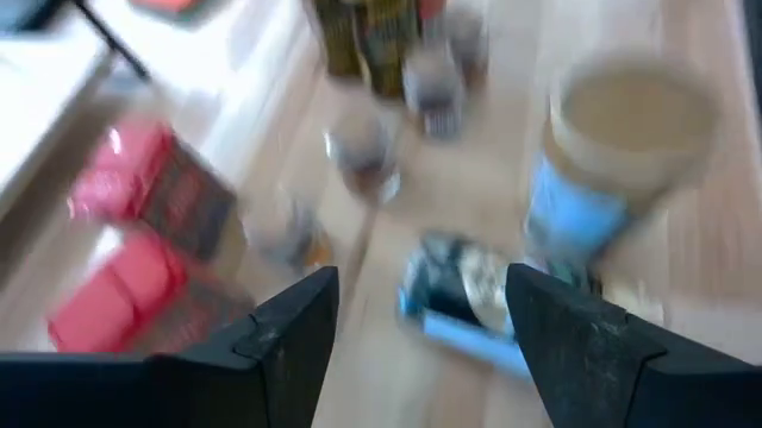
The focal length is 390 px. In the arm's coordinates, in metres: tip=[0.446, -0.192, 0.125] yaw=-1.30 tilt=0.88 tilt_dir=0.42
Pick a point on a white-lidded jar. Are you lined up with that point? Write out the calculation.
White-lidded jar: pixel (634, 120)
Spot straight below the gripper: (441, 360)
Gap right in the image ≈ 0.081 m
Gap up in the image ≈ 0.065 m
Image right, in the arm's axes = (cos(yaw), sin(yaw)) = (cos(-1.30), sin(-1.30)) = (0.267, -0.964)
Image up, in the arm's axes = (-sin(yaw), cos(yaw)) = (0.964, 0.267)
Move = gap right × image right + gap up × image up = 0.081 × (0.267, -0.964) + 0.065 × (0.964, 0.267) = (0.084, -0.061) m
Target = tip + move = (0.446, -0.192) + (0.084, -0.061) = (0.530, -0.253) m
Length of the move = √(0.084² + (-0.061)²) = 0.104 m
Lined up (within 0.02 m)? 0.104 ≥ 0.02, so no
